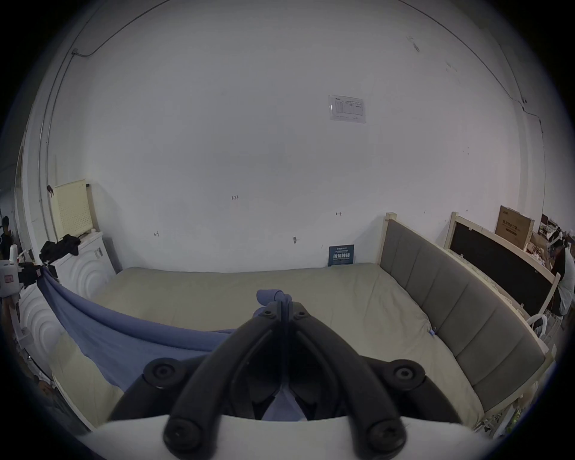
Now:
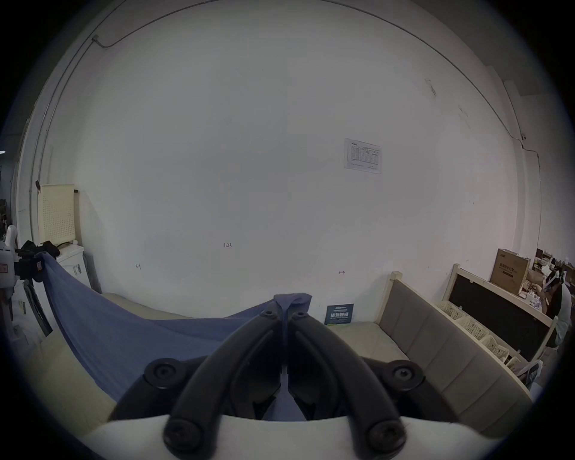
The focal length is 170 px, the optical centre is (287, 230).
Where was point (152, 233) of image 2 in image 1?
[166, 200]
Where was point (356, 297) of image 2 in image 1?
[356, 238]
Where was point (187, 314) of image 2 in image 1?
[204, 269]
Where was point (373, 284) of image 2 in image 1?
[370, 225]
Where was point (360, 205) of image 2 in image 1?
[348, 151]
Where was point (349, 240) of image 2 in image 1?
[342, 183]
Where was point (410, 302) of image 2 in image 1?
[404, 237]
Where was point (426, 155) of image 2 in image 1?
[411, 106]
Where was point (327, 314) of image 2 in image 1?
[329, 255]
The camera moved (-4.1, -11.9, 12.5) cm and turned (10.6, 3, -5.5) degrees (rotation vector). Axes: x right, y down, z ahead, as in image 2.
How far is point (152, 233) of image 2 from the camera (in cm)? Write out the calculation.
Match in image 1: (166, 200)
Lens distortion: too large to triangulate
Estimated depth ≈ 77.0 cm
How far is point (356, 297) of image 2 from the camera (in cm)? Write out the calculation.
Match in image 1: (356, 238)
Lens distortion: too large to triangulate
Estimated depth ≈ 93.3 cm
